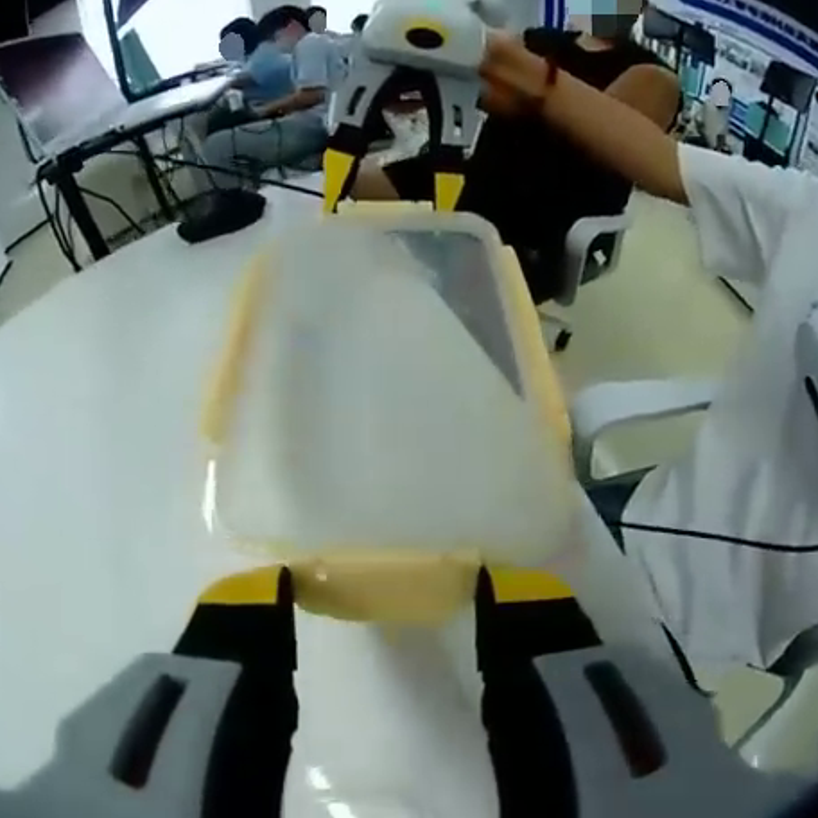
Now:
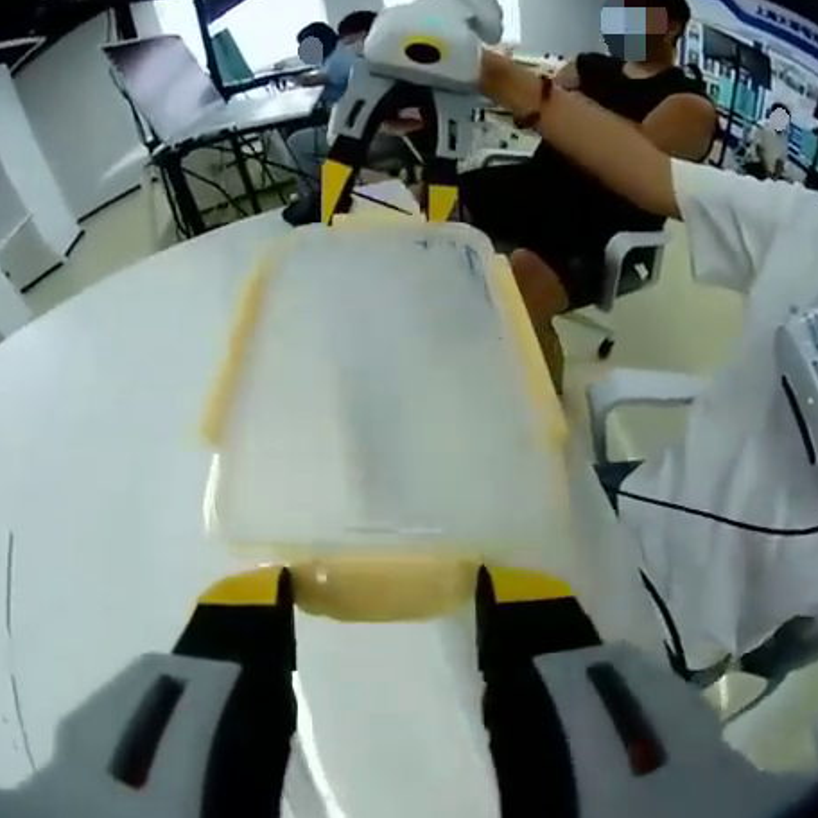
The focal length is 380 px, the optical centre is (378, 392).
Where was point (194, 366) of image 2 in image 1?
[73, 458]
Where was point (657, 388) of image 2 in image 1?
[649, 399]
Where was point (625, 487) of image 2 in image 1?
[625, 520]
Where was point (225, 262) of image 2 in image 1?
[111, 300]
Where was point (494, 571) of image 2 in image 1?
on the gripper
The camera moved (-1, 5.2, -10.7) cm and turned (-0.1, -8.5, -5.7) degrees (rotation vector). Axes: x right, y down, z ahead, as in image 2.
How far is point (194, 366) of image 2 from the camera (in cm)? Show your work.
Match in image 1: (73, 458)
Lens distortion: too large to triangulate
Depth: about 34.1 cm
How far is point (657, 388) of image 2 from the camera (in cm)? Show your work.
Match in image 1: (649, 399)
Lens distortion: too large to triangulate
Depth: about 44.5 cm
